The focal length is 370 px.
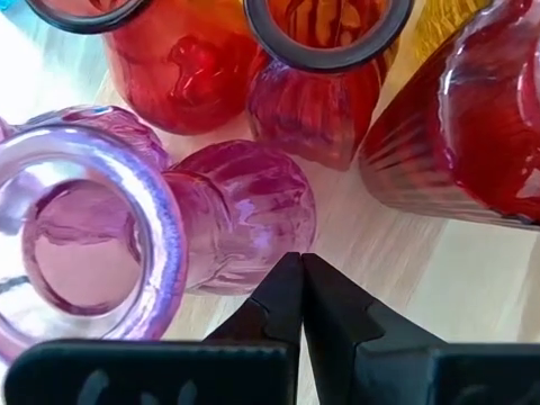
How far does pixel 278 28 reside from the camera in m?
0.081

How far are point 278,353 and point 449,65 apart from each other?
0.069 metres

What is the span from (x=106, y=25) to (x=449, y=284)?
0.222 metres

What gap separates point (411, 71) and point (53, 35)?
0.241 meters

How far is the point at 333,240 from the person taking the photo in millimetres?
230

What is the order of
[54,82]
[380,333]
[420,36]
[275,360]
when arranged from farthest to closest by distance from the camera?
[54,82] → [420,36] → [380,333] → [275,360]

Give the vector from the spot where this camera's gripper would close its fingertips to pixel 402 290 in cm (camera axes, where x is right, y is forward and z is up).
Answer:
(7.2, 11.6, -3.5)

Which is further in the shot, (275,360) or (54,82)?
(54,82)

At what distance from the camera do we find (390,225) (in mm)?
226

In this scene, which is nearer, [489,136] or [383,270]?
[489,136]

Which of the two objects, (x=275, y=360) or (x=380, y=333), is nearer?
(x=275, y=360)

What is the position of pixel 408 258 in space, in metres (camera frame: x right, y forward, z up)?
(0.086, 0.225, -0.035)

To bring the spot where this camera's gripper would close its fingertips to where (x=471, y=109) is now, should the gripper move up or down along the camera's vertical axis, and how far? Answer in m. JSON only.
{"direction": "up", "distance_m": 0.038}

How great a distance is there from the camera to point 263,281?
83 millimetres

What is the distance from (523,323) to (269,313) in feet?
0.727

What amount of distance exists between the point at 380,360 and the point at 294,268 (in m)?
0.042

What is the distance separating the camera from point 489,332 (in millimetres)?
220

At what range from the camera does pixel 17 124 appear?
25.4 centimetres

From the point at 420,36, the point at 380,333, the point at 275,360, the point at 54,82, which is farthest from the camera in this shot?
the point at 54,82

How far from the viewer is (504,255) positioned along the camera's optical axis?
21.9cm

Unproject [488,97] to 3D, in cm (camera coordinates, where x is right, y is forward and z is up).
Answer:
(4.1, 6.8, 2.0)

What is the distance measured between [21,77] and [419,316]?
312mm

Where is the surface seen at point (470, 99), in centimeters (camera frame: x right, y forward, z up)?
(3.9, 7.1, 2.0)

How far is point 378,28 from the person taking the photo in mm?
78

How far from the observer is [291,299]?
0.073m

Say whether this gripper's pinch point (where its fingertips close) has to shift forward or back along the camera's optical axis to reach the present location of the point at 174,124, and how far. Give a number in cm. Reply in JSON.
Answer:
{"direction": "forward", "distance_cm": 6.0}

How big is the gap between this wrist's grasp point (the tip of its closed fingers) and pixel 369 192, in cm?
12.6
